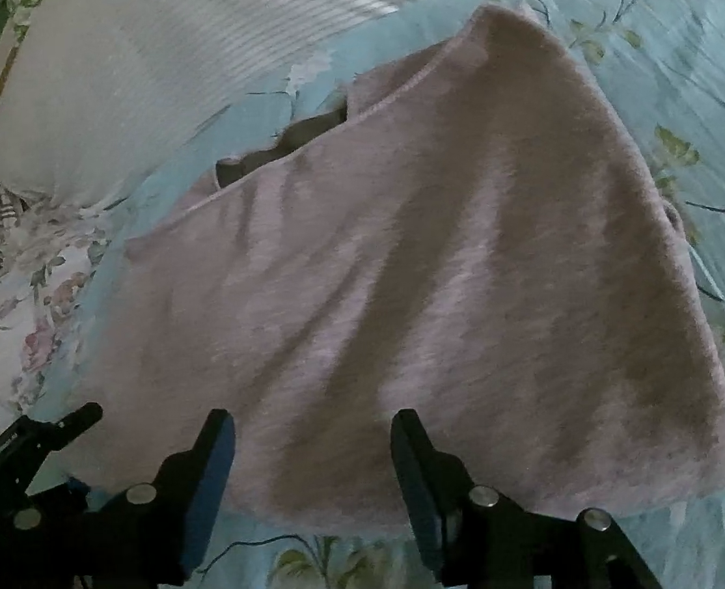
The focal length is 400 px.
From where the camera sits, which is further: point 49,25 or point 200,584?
point 49,25

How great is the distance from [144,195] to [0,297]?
34.7cm

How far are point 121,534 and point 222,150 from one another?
464 millimetres

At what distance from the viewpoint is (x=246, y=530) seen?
16.9 centimetres

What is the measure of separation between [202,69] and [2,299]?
527 millimetres

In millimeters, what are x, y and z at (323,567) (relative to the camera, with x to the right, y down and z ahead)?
(-13, 119, 145)

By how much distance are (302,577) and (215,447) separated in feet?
0.34

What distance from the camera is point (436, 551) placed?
0.07 m

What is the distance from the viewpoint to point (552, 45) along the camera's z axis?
175mm

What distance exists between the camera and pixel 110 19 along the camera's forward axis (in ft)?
1.15

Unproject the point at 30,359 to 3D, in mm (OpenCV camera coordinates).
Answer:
(-546, 102, 488)

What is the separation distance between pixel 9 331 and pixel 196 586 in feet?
2.00

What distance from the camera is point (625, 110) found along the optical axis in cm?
17.4

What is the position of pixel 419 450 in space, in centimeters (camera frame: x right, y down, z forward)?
(1.5, 3.9, 9.5)

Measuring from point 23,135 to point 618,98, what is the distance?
0.80 meters

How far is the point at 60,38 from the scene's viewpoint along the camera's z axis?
13.84 inches

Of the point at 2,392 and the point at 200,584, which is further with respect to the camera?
the point at 2,392

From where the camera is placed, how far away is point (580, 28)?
21.3cm

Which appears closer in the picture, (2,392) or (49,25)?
(49,25)

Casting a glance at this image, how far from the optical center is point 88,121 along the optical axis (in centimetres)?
46.0

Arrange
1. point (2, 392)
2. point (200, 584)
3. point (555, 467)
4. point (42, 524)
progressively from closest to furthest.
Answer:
1. point (42, 524)
2. point (555, 467)
3. point (200, 584)
4. point (2, 392)

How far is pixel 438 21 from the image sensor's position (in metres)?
0.32

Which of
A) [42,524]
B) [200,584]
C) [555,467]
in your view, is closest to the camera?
[42,524]
